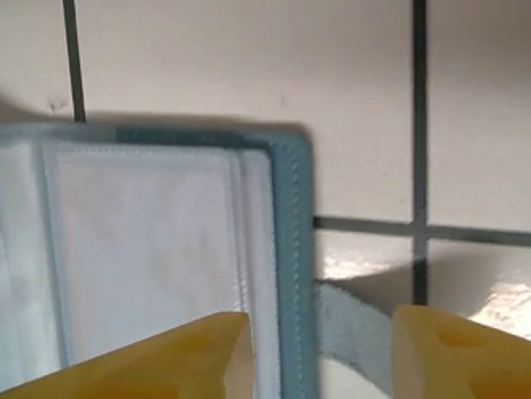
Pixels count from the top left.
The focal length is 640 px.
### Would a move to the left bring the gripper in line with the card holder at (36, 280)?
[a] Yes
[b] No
[a]

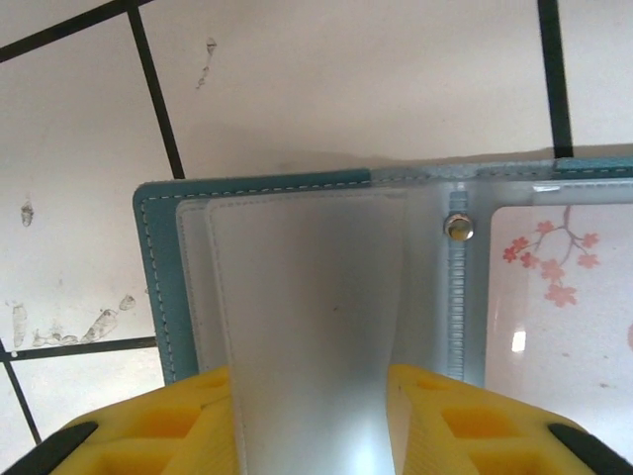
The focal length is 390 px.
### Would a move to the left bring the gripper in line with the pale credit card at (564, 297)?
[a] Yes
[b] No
[b]

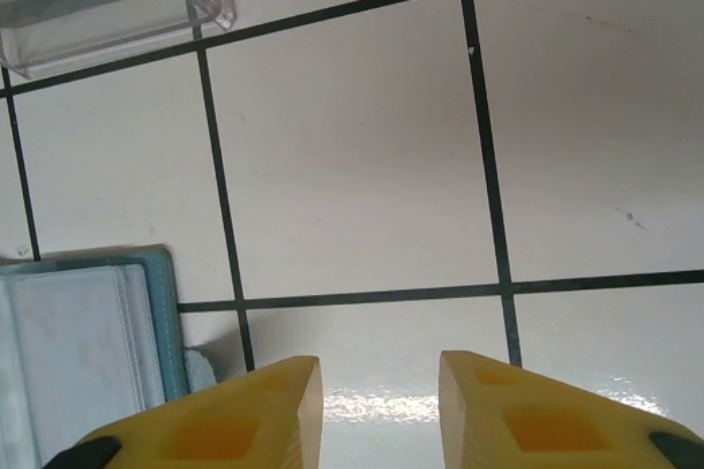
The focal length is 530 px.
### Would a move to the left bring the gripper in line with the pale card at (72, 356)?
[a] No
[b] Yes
[b]

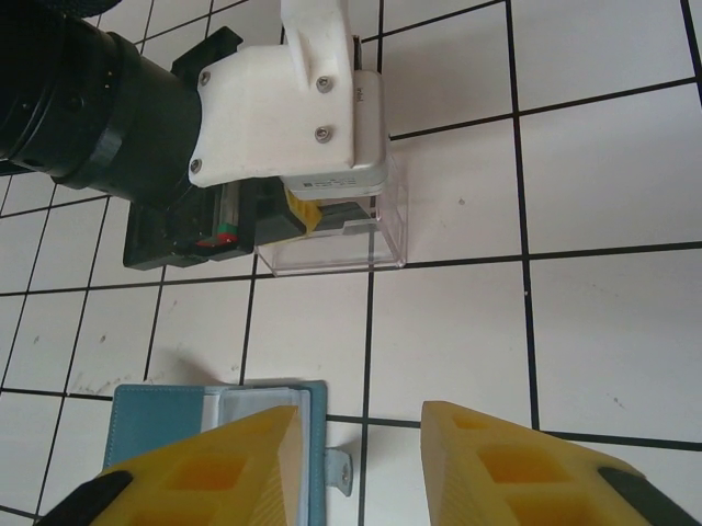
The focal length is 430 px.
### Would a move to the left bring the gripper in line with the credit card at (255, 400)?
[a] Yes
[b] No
[a]

